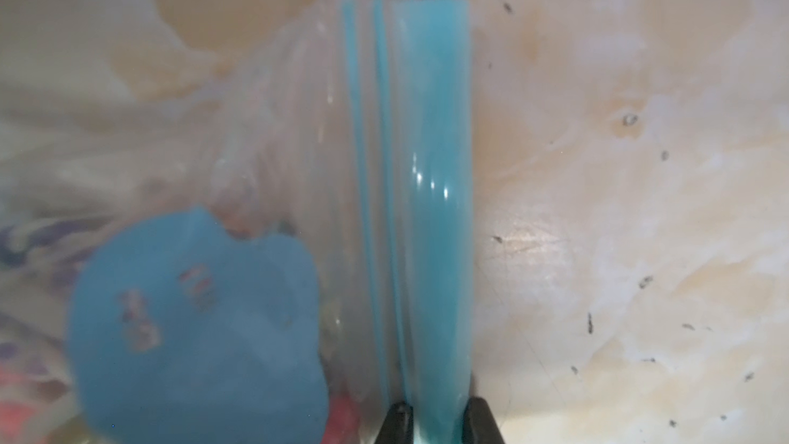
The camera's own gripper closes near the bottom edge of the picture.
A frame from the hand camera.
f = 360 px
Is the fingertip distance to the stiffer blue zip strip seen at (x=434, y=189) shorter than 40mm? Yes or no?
no
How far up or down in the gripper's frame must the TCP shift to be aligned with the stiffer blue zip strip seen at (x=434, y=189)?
up 61mm
